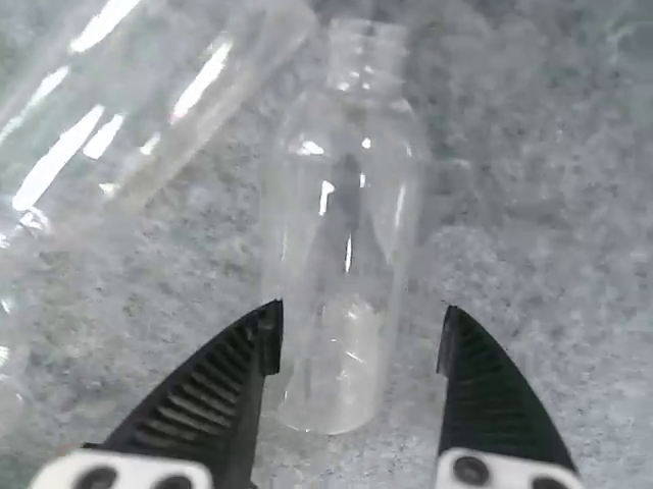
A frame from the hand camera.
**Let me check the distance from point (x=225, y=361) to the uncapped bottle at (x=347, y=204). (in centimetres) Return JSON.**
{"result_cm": 6.5}

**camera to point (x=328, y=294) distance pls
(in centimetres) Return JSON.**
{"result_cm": 16.0}

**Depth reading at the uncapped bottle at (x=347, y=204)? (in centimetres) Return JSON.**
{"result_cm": 14.8}

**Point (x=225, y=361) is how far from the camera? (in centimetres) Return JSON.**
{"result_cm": 10.5}

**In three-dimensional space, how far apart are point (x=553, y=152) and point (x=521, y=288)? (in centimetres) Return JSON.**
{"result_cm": 4.8}

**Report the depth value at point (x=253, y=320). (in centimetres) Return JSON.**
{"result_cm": 12.0}

